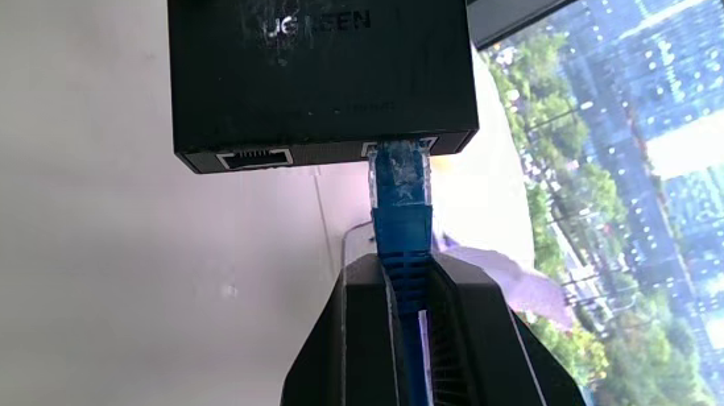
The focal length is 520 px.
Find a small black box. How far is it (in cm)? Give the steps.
Location: (321, 46)
Edges: (171, 48), (467, 33)
Size in the image = sqrt((467 - 171)**2 + (48 - 33)**2) = 296 px
True size ~ 5.3 cm
Depth = focal length * true size / size in the image = 520 * 5.3 / 296 = 9.3 cm
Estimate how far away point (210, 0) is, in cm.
9.3
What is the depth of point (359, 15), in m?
0.091
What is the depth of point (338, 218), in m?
0.406
